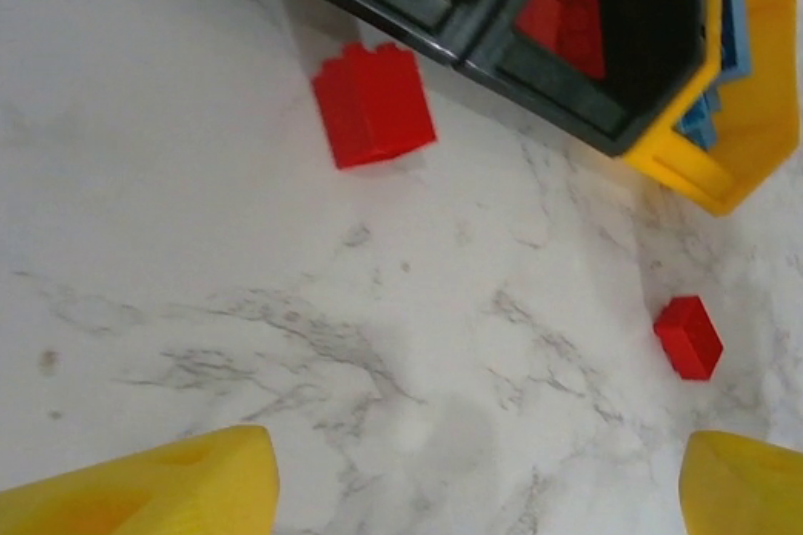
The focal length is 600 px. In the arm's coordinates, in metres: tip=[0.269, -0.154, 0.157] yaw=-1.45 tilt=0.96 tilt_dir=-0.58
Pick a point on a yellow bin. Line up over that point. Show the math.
Yellow bin: pixel (753, 122)
Spot straight below the gripper: (183, 407)
Gap right in the image ≈ 0.328 m
Gap up in the image ≈ 0.182 m
Image right, in the arm's axes = (cos(yaw), sin(yaw)) = (cos(-1.45), sin(-1.45)) = (0.121, -0.993)
Image up, in the arm's axes = (-sin(yaw), cos(yaw)) = (0.993, 0.121)
Move = gap right · image right + gap up · image up = 0.328 · (0.121, -0.993) + 0.182 · (0.993, 0.121) = (0.220, -0.304) m
New position = tip + move = (0.269, -0.154) + (0.220, -0.304) = (0.489, -0.458) m
Distance to move = √(0.220² + (-0.304)²) = 0.375 m
Lined up before moving (within 0.02 m)? 0.375 ≥ 0.02, so no
